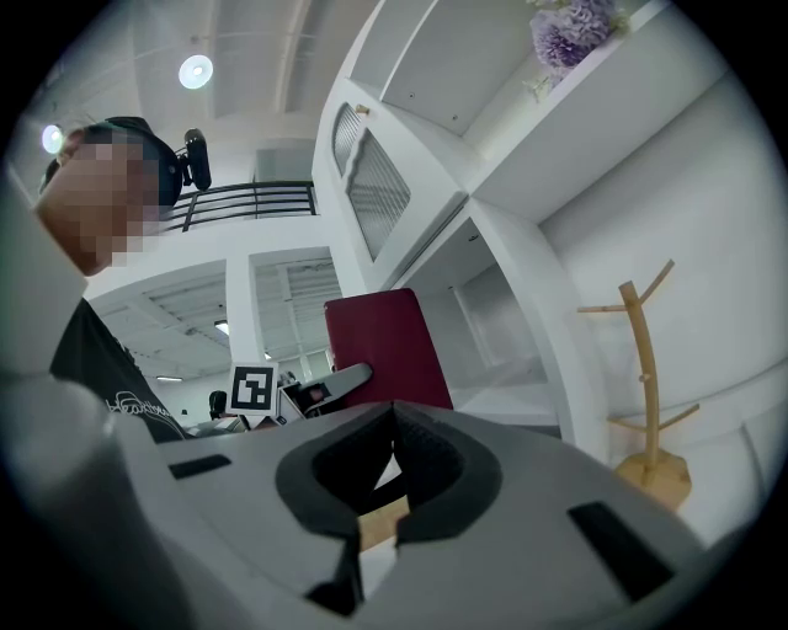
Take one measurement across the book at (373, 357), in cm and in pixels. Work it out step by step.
True size ≈ 16.1 cm
Opposite edges: (333, 364), (434, 347)
Apparent size = sqrt((434 - 333)^2 + (364 - 347)^2) = 102 px
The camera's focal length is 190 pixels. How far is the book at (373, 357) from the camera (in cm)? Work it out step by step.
Distance = focal length * true size / apparent size = 190 * 16.1 / 102 = 30.0 cm
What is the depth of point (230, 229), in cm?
135.8
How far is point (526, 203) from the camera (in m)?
0.217
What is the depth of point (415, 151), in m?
0.204
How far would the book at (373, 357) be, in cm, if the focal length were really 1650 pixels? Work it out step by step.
Distance = focal length * true size / apparent size = 1650 * 16.1 / 102 = 260.4 cm
